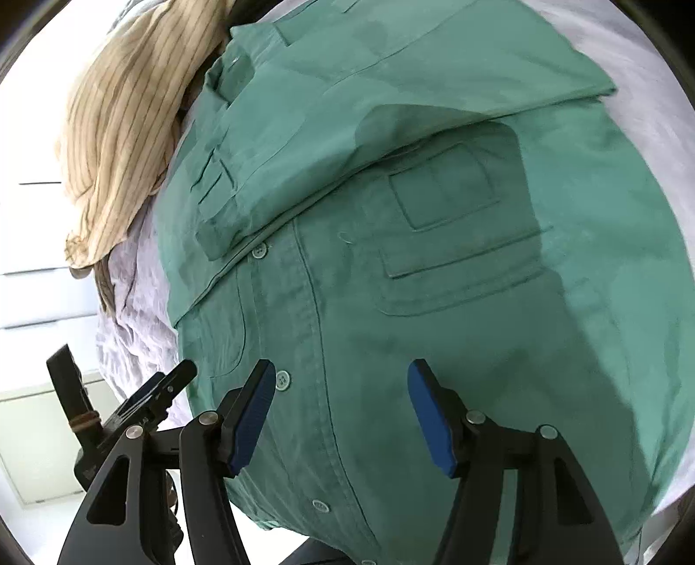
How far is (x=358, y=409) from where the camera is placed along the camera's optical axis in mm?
150

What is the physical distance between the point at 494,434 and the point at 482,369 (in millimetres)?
56

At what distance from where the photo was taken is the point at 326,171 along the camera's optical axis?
16.7 cm

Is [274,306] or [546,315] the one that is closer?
[546,315]

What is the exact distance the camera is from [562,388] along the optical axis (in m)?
0.093

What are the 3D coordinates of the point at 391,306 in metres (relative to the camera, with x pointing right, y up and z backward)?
(0.025, -0.013, -0.150)

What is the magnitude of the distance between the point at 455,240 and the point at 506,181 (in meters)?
0.047

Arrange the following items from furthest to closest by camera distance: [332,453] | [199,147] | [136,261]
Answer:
[136,261] → [199,147] → [332,453]

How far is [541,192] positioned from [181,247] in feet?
1.246

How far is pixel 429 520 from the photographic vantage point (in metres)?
0.111

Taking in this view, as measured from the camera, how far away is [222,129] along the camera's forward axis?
242mm

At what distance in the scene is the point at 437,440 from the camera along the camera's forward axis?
76 mm

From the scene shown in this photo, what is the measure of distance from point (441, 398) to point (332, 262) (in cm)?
11.8

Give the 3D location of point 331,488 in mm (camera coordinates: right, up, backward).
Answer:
(-11, -144, -148)

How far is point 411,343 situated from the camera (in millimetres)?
140

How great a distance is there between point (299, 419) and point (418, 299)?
11.8 centimetres

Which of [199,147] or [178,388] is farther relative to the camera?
[199,147]

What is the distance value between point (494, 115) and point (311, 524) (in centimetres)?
32.0

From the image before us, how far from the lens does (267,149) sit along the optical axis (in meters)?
0.200

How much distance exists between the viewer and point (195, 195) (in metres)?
0.272

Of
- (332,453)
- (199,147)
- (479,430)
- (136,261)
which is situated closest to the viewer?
(479,430)

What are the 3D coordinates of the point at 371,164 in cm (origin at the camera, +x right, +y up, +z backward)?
(1.5, 7.5, -16.0)

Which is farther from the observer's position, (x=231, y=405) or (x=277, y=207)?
(x=277, y=207)
